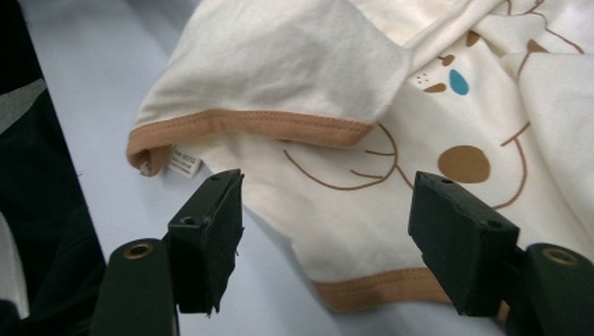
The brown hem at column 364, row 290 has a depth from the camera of 123 millimetres.
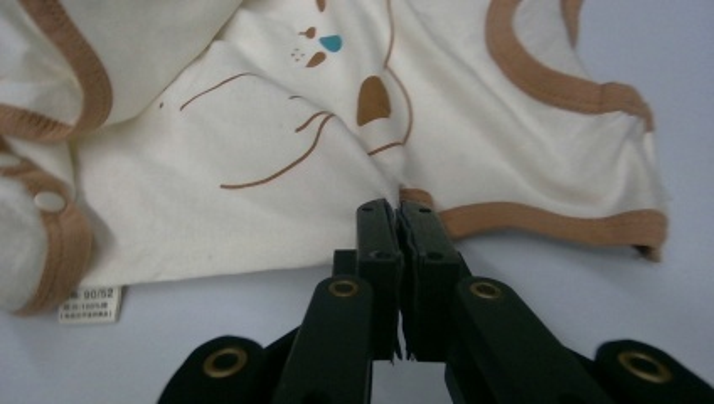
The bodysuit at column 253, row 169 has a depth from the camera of 133 millimetres.
